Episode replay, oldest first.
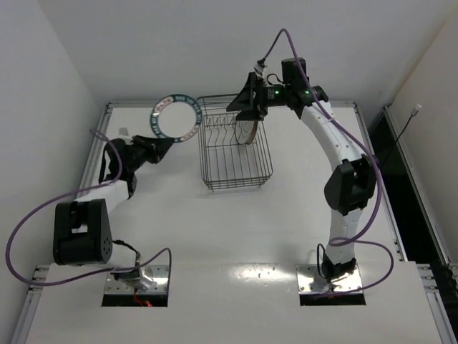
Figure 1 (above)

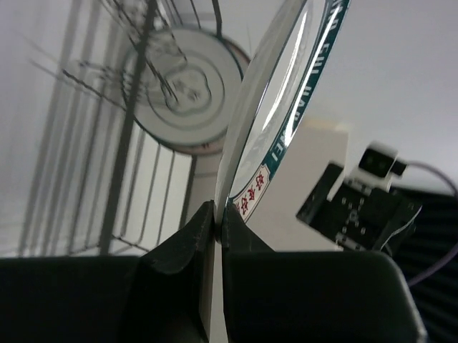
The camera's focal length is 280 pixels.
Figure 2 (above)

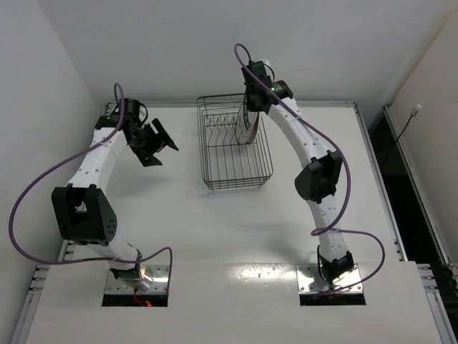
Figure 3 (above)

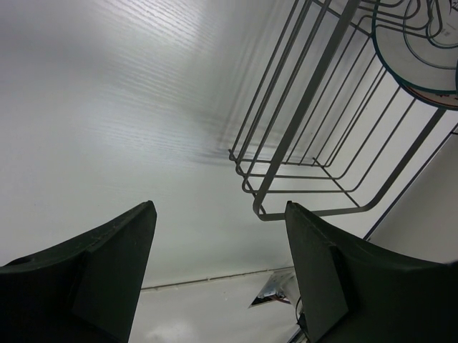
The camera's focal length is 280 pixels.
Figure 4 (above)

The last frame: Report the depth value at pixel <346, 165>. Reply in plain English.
Relative to the camera, pixel <346, 165> sits at a depth of 52.7 centimetres.
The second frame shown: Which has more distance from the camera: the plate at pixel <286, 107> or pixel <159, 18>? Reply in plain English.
For pixel <159, 18> versus the plate at pixel <286, 107>, the deeper object is pixel <159, 18>.
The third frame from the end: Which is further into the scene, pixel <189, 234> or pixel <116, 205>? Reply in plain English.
Seen from the camera, of pixel <189, 234> and pixel <116, 205> the further one is pixel <116, 205>.
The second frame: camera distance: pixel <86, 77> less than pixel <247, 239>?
no
